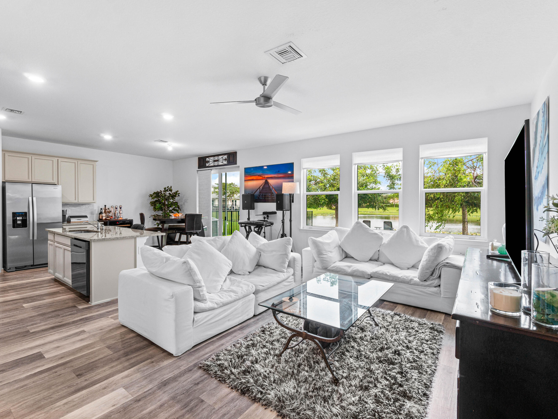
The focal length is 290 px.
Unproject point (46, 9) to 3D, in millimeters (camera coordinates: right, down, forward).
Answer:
(-1576, -1351, 1882)

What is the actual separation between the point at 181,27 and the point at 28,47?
1367 mm

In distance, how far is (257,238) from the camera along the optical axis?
3.85 metres

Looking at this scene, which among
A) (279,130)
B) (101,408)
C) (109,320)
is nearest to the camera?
(101,408)

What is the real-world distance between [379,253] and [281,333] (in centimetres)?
228

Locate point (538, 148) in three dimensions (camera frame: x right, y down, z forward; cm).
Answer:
(242, -58, 279)

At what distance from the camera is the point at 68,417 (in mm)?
1589

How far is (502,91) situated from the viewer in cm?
343

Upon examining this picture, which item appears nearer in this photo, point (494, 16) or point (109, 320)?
point (494, 16)

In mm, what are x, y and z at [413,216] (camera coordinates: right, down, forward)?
(2162, 113, 4714)

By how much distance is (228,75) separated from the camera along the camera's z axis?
9.46 ft

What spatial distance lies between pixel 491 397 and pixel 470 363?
135 millimetres

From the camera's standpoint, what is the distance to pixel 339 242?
179 inches

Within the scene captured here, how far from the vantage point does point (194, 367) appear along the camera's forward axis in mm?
2113

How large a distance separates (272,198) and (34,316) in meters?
4.46

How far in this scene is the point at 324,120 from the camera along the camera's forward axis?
4552 mm

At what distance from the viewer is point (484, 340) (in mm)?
1234

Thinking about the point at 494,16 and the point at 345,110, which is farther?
the point at 345,110

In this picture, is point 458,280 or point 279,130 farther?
point 279,130

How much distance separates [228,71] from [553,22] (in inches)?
99.9

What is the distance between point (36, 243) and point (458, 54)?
7.03 meters

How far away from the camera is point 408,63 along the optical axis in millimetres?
2703

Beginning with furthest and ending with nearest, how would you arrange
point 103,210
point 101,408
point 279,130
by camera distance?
point 103,210, point 279,130, point 101,408
